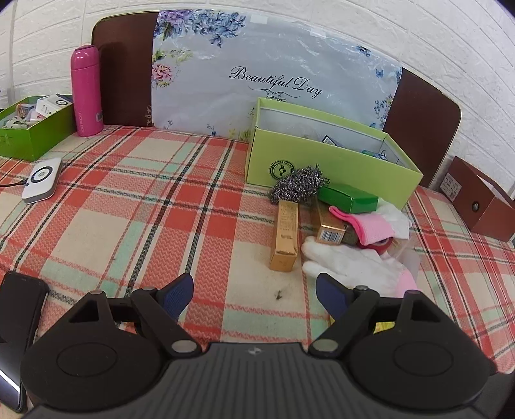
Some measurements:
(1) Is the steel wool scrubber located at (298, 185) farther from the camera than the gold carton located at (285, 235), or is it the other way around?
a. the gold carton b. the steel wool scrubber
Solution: b
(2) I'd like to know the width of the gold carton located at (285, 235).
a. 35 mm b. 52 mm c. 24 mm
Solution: c
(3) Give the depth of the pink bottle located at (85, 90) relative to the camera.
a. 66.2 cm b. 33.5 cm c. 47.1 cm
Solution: b
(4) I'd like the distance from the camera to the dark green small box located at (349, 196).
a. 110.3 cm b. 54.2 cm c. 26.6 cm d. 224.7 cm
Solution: c
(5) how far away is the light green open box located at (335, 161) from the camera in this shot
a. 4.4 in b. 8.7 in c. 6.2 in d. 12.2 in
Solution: d
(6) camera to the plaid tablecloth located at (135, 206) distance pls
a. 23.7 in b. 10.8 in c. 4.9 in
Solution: b
